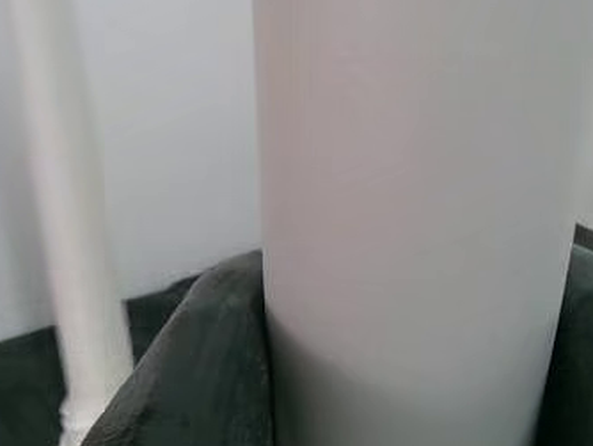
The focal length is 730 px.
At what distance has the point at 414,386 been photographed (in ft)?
0.224

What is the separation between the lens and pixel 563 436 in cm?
7.0

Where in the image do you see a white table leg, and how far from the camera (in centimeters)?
(432,224), 6.3 centimeters

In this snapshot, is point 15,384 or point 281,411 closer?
point 281,411

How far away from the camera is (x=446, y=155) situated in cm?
6.2

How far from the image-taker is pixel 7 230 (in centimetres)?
44.5

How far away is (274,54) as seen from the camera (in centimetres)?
6.6

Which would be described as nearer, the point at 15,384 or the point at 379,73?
the point at 379,73

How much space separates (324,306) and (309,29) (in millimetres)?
26

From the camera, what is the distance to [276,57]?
66 millimetres

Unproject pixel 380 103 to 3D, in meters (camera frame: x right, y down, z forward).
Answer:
(0.007, -0.010, 0.062)

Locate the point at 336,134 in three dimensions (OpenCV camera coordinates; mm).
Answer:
(4, -8, 64)

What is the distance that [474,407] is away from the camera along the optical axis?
0.226 ft

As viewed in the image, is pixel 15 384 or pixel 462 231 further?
pixel 15 384

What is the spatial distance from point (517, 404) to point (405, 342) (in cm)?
1.4

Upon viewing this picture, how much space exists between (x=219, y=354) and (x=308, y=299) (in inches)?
0.40

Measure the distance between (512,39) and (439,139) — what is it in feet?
0.034

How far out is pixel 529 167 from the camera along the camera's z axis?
0.204 feet
